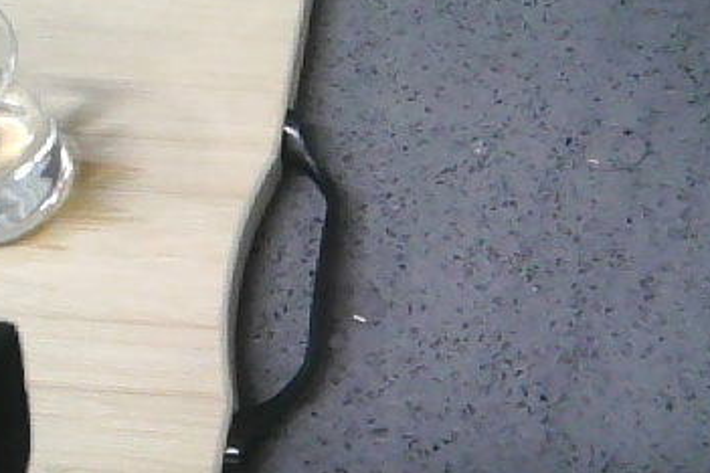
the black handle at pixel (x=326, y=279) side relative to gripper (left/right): left
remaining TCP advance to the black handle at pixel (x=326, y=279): 16.2 cm
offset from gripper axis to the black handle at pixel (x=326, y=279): 2.0 cm left, then 7.9 cm down
